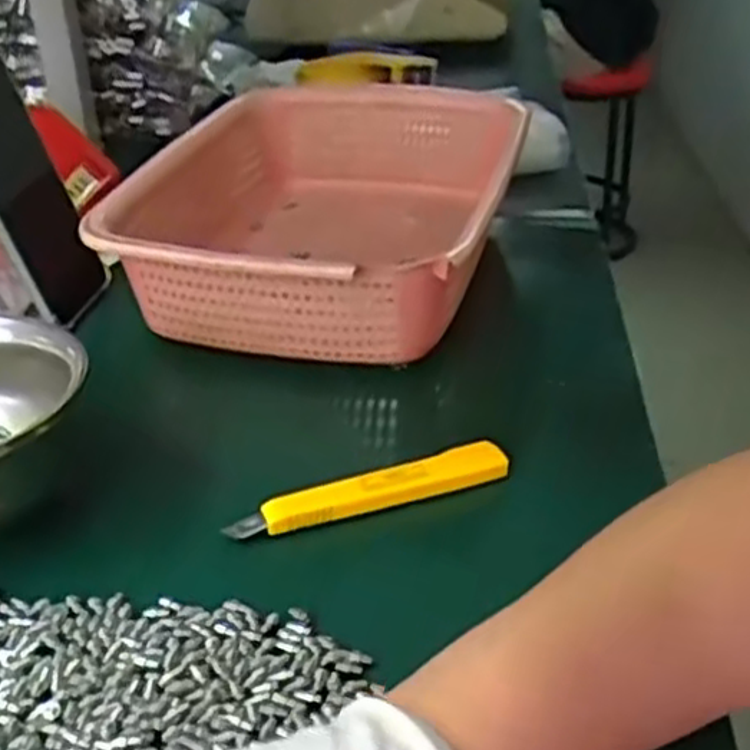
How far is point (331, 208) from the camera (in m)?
0.555
